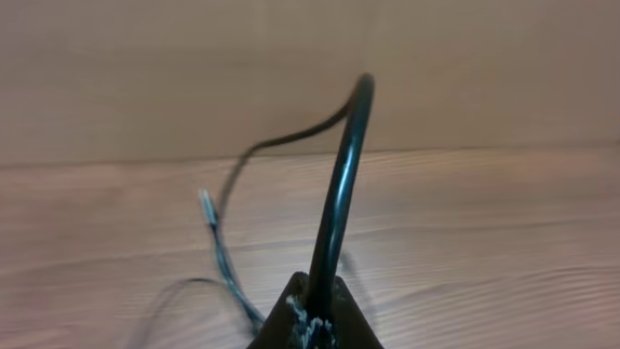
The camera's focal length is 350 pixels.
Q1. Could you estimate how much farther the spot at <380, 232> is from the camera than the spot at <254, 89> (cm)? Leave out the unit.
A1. 8.2

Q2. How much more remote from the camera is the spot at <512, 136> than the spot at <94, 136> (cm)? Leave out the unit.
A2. 13.6

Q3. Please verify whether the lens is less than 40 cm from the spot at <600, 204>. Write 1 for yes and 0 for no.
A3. 0

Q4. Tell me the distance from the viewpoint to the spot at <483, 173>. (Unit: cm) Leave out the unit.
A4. 66.9

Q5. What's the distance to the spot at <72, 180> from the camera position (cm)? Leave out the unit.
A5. 57.8

